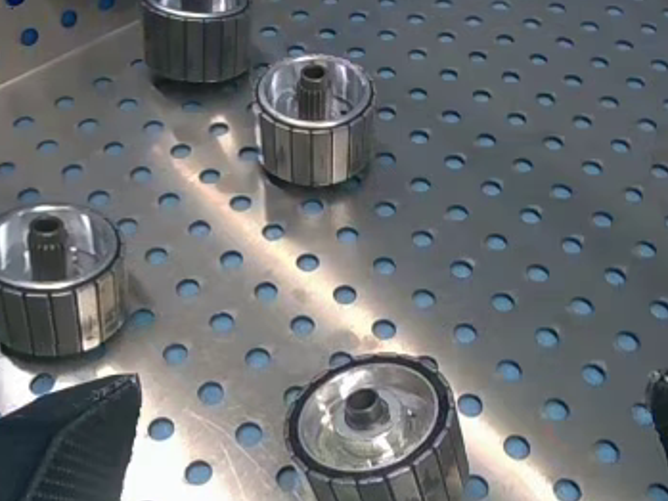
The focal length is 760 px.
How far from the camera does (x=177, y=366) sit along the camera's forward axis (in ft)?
0.685

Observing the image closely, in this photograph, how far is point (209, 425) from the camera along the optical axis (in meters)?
0.197

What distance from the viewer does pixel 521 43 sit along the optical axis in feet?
1.012

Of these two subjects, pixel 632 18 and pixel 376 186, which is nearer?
pixel 376 186

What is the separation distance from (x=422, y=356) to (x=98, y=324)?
0.295 ft

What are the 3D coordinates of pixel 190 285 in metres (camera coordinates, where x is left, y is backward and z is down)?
(0.043, -0.229, 0.011)

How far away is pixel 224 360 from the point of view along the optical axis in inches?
8.30

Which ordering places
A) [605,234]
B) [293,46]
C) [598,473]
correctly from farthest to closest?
[293,46]
[605,234]
[598,473]

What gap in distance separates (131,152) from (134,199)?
23 millimetres

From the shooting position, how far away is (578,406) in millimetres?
202

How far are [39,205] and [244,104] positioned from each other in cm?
9.3

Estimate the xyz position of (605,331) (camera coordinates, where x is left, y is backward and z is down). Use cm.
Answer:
(-7.8, -21.8, 2.4)

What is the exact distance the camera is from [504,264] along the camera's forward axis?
235 mm

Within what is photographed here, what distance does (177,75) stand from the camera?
0.275 meters

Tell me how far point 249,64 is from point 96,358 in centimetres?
13.8

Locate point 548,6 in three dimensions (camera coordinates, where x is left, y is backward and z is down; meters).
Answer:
(-0.088, -0.324, -0.100)

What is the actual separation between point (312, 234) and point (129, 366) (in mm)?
71

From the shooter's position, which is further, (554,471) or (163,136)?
(163,136)

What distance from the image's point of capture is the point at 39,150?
0.264 meters

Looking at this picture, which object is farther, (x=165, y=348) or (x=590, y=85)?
(x=590, y=85)

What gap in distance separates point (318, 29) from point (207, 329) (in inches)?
5.84

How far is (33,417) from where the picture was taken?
0.079m

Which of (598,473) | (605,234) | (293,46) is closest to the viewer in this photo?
(598,473)
